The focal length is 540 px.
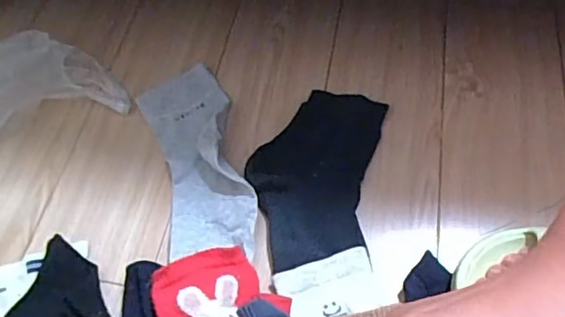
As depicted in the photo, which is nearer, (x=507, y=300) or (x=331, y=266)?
(x=507, y=300)

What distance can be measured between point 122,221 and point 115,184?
0.045 metres

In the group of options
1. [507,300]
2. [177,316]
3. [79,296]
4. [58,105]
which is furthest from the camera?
[58,105]

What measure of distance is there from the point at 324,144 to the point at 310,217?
0.262 ft

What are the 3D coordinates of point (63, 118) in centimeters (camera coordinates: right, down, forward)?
(-22.8, -4.1, 56.4)

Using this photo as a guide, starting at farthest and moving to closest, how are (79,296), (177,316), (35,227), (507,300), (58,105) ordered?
(58,105), (35,227), (79,296), (177,316), (507,300)

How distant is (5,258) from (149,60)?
0.250 m

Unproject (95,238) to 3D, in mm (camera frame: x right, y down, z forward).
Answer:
(-173, 73, 498)

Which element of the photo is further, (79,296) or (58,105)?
(58,105)

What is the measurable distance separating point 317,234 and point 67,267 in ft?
0.718

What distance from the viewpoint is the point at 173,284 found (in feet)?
1.369

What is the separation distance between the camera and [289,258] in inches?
18.56

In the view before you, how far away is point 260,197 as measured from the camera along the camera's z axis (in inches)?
19.78

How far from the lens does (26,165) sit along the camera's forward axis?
54.0cm

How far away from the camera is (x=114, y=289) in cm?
47.1

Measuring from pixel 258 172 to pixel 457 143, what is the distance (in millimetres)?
199

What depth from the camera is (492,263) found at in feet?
1.448

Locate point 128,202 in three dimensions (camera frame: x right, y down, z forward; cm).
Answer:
(-14.8, 4.3, 51.8)

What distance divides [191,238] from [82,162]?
0.151 m

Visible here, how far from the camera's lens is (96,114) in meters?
0.570

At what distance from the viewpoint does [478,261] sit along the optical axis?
0.447 meters

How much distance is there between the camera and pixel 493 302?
0.712 ft

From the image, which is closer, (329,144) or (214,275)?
(214,275)
